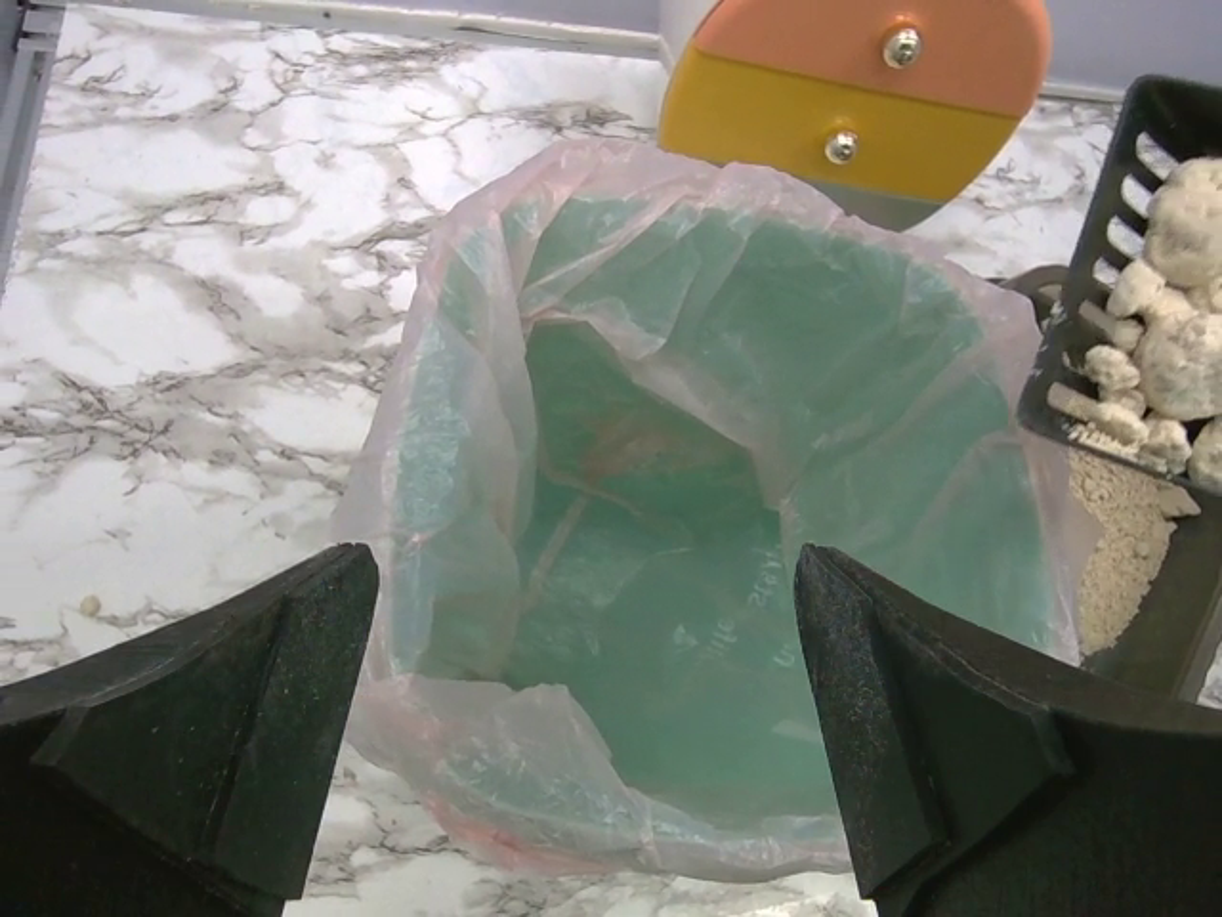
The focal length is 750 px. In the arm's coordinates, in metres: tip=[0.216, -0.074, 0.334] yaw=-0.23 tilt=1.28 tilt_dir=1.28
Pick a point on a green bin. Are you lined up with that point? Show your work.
Green bin: pixel (745, 575)
Going straight down, the gripper lands at: (495, 709)
Offset right in the image ≈ 0.134 m
Offset up in the image ≈ 0.069 m
Image right, in the arm's axes = (cos(yaw), sin(yaw)) = (cos(-0.23), sin(-0.23)) = (0.974, -0.228)
Image up, in the arm's axes = (-sin(yaw), cos(yaw)) = (0.228, 0.974)
Move = offset right × image right + offset up × image up = 0.134 × (0.974, -0.228) + 0.069 × (0.228, 0.974) = (0.146, 0.037) m
New position = tip + move = (0.216, -0.074) + (0.146, 0.037) = (0.362, -0.037) m
Distance to move = √(0.146² + 0.037²) = 0.151 m
Lined up (within 0.02 m)? 0.151 ≥ 0.02, so no
